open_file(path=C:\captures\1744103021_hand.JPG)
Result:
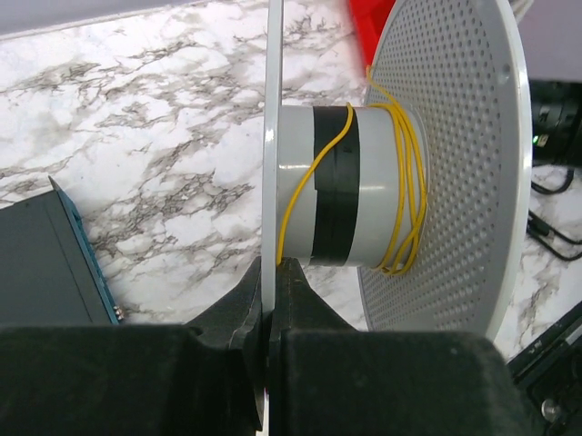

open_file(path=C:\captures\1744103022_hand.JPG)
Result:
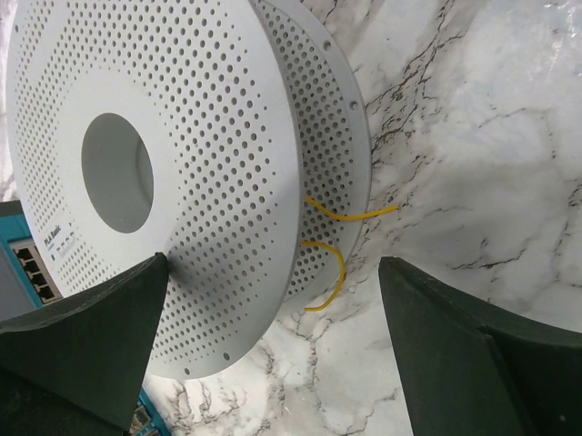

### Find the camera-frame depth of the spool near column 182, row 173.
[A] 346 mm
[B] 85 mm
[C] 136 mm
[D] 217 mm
C

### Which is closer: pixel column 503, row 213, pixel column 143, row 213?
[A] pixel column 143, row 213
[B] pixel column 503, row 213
B

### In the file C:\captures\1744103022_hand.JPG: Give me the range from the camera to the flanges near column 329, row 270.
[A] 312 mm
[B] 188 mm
B

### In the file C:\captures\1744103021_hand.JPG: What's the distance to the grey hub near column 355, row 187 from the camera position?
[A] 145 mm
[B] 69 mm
A

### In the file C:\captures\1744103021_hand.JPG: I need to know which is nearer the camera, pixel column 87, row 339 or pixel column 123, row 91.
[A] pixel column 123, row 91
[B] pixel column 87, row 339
B

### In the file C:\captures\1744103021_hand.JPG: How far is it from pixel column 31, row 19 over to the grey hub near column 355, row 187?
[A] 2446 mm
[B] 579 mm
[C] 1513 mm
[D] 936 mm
B

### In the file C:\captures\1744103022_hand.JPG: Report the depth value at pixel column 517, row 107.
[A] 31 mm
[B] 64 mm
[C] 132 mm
C

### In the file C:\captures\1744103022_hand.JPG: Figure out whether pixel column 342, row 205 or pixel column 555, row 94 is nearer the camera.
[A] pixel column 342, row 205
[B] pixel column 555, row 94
B

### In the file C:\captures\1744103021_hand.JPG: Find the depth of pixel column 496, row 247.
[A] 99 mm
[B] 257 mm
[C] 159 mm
A

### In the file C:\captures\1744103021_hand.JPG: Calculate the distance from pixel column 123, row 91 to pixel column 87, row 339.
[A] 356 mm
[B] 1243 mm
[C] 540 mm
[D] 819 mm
C

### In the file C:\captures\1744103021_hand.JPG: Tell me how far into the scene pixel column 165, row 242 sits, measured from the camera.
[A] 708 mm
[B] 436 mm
B

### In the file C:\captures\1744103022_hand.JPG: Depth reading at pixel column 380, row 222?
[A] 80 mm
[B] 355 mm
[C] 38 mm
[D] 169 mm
D

